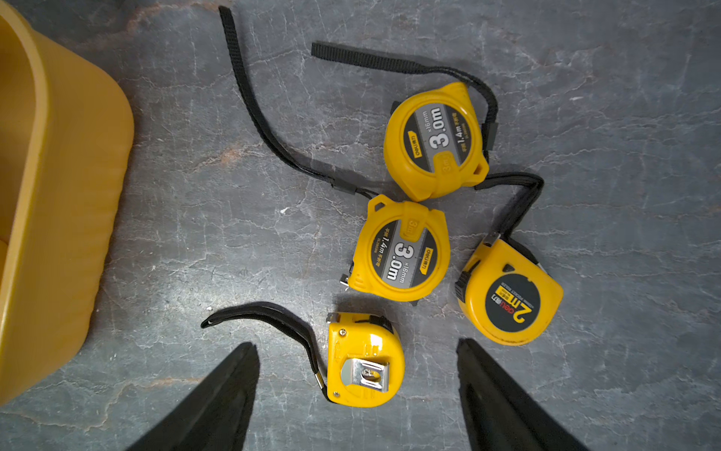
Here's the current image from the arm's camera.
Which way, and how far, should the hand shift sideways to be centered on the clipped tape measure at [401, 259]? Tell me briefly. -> 2.8 centimetres to the right, approximately.
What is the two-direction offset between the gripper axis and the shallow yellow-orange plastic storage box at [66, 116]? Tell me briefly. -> Move 16.4 centimetres to the left and 7.2 centimetres up.
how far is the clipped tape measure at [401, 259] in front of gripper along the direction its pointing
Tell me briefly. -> That'd be 6.8 centimetres.
